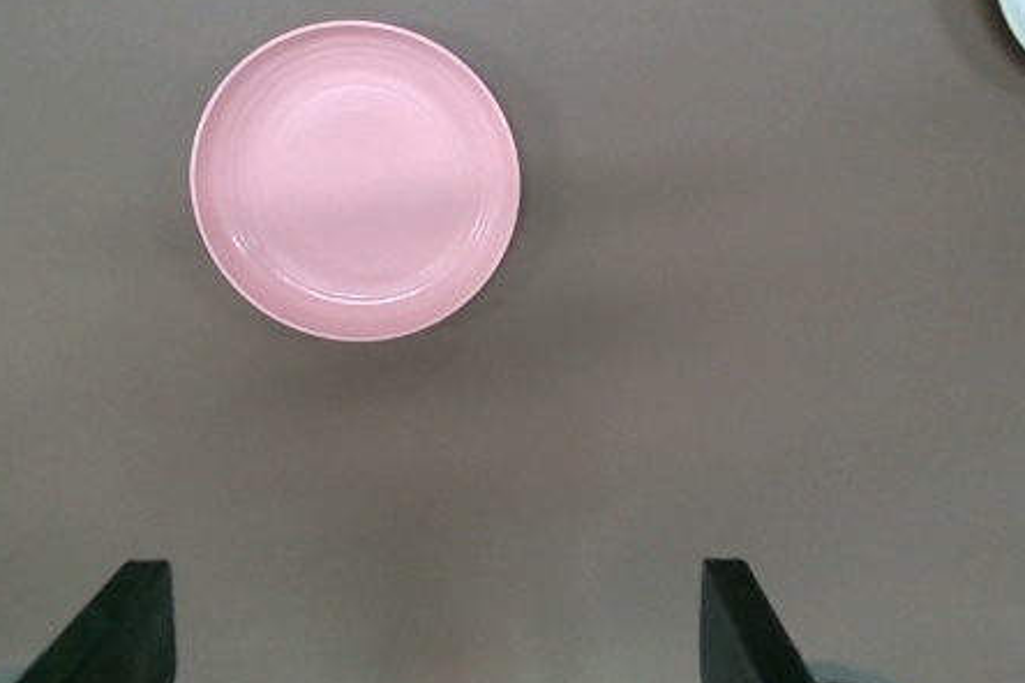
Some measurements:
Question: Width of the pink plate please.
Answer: 7.8 inches

